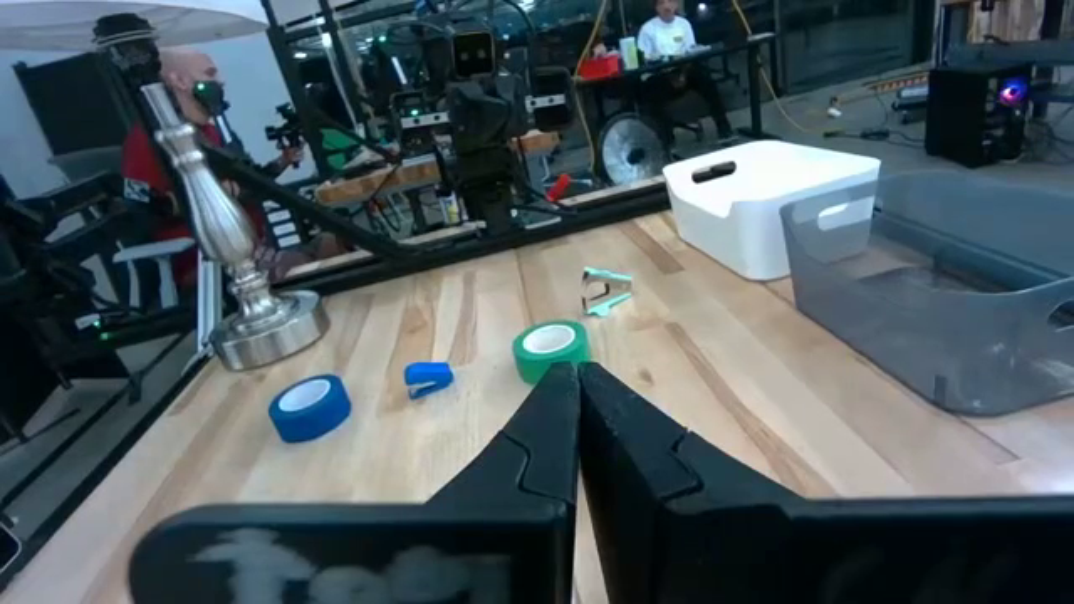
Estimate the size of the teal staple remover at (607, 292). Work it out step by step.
True size ~ 4.1 cm
Edges: (607, 270), (607, 314)
Size in pixels = 314 - 270 = 44 px
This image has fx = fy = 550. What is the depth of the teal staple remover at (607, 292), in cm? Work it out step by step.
Distance from the camera = focal length * true size / size in pixels = 550 * 4.1 / 44 = 51.2 cm
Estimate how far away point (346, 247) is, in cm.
86.3
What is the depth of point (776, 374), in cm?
37.4
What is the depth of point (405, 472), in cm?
36.9
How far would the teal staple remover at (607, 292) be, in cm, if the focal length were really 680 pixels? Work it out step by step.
Distance from the camera = focal length * true size / size in pixels = 680 * 4.1 / 44 = 63.4 cm
